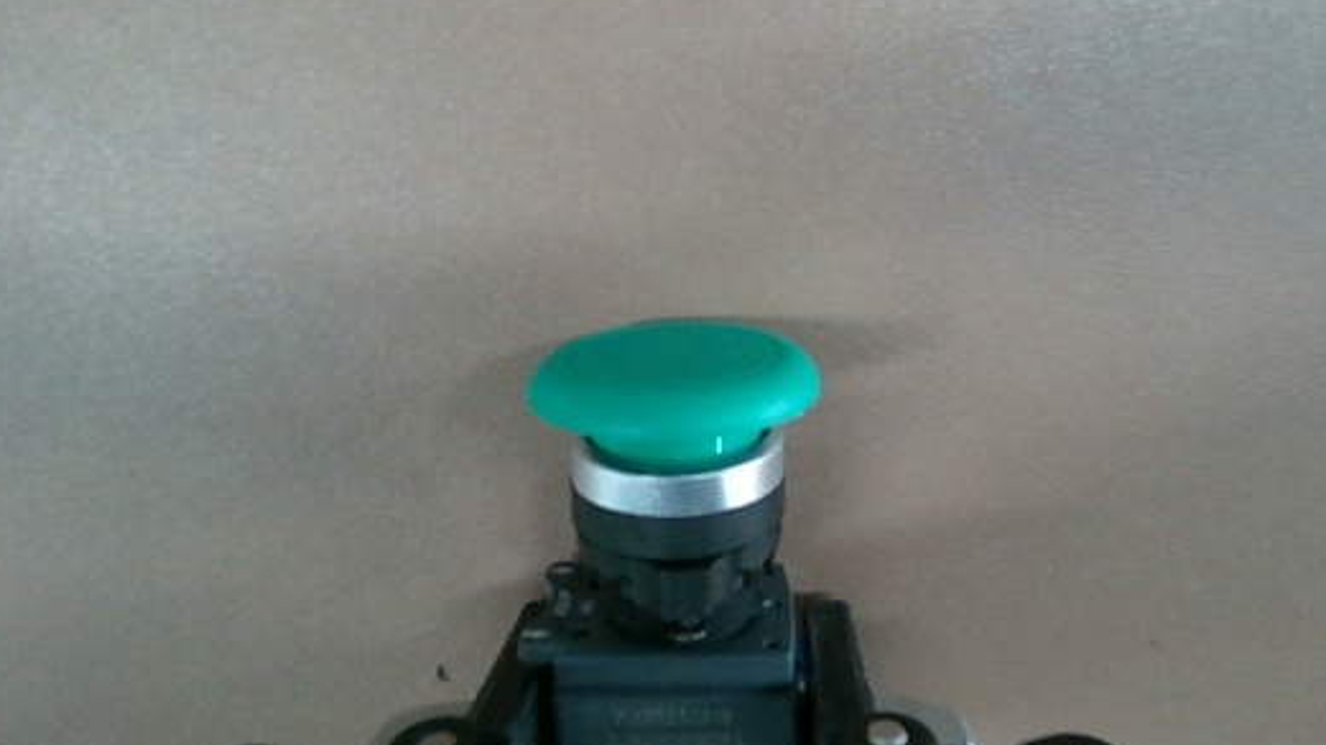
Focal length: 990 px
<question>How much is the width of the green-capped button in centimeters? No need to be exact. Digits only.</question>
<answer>4</answer>
